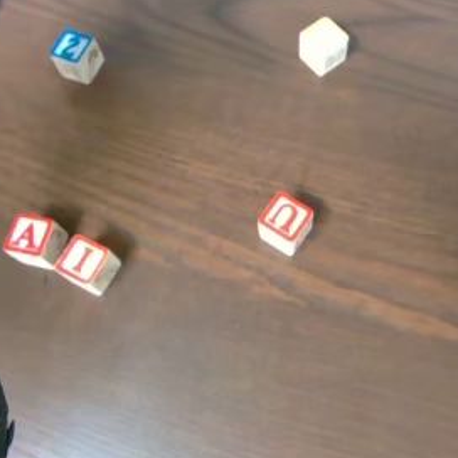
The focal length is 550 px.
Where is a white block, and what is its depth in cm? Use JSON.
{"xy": [324, 37], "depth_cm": 45.2}
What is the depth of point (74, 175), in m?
0.45
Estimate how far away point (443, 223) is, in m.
0.42
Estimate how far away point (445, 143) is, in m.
0.44
